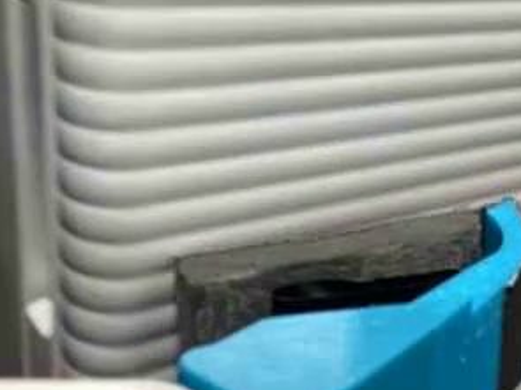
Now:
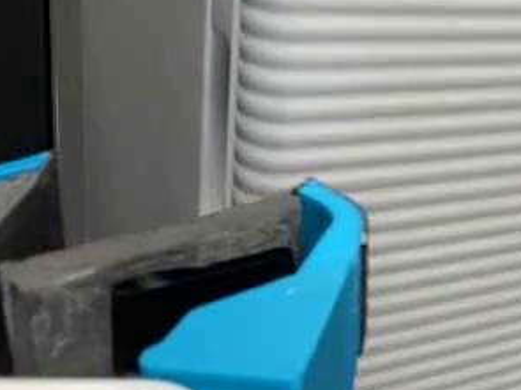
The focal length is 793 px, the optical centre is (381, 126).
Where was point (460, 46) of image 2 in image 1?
[376, 10]
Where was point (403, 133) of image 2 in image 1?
[305, 134]
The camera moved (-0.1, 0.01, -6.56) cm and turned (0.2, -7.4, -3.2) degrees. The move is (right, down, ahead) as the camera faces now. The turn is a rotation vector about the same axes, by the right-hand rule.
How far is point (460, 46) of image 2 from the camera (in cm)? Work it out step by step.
Same point in image 1: (376, 10)
Lens distortion: small
With the camera's turn undone = (376, 10) rotated by (-0.2, 7.4, 3.2) degrees = (485, 15)
Parallax in y = 15 - 46 = -31 px
Pixels from centre = 15 - 126 = -111 px
Depth = (focal length * move down - pixels from centre * move ahead) / parallax = (793 * 0.01 - (-111) * (-6.56)) / (-31) = (7.93 - 728.16) / (-31) = -720.23 / (-31) = 23.2 cm
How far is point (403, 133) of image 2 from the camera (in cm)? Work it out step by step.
Same point in image 1: (305, 134)
Lens distortion: small
With the camera's turn undone = (305, 134) rotated by (-0.2, 7.4, 3.2) degrees = (407, 135)
Parallax in x = 407 - 403 = 4 px, too small to triangulate
Depth ~ 23.3 cm
